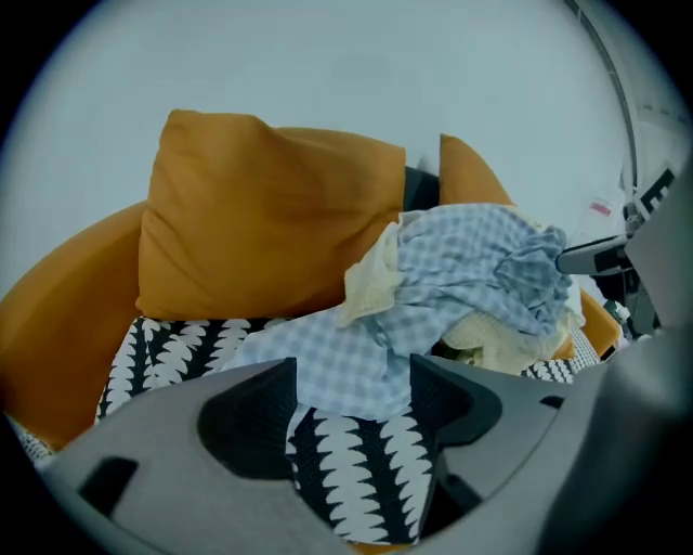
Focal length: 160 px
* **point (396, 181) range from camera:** 30.3 cm
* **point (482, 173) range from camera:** 27.9 cm
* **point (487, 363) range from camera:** 15.0 cm
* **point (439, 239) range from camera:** 22.2 cm
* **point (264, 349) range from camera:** 15.4 cm
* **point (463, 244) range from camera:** 20.8 cm
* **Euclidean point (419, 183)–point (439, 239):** 28.5 cm
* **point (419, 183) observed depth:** 40.6 cm
